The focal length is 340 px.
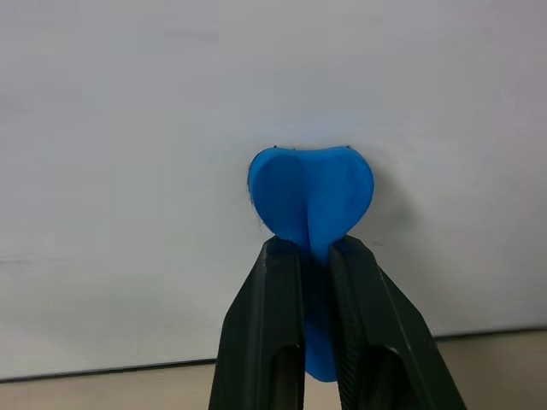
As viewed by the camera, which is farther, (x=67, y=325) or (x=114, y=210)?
(x=67, y=325)

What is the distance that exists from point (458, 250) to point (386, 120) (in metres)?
0.055

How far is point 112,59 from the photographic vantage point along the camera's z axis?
83mm

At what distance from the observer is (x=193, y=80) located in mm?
86

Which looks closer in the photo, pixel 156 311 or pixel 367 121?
pixel 367 121

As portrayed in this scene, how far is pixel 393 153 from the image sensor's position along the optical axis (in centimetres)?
9.8

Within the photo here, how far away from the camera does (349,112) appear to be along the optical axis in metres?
0.092

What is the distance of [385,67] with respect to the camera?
8.6 centimetres

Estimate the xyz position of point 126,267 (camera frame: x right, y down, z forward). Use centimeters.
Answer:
(-5.0, 2.2, 11.8)

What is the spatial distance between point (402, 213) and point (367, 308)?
0.052 m

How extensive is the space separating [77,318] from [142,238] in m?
0.052

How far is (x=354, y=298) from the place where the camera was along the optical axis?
2.63 inches

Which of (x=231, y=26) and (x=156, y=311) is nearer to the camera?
(x=231, y=26)

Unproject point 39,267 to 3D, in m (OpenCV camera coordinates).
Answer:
(-0.081, 0.022, 0.118)

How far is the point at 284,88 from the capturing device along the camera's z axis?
0.088 m

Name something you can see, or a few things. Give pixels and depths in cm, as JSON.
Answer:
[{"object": "blue eraser", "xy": [313, 196], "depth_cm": 8.5}]

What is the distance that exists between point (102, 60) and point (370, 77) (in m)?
0.068

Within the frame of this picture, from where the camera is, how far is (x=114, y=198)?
0.335 feet
